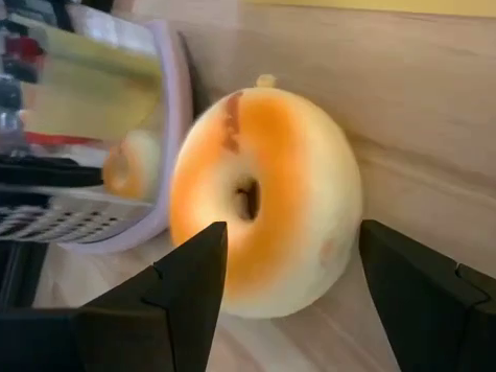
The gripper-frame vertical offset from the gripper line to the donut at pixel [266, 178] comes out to 0.7 inches up.
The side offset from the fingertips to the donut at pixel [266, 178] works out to 0.5 inches left.
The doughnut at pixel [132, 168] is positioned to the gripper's left.
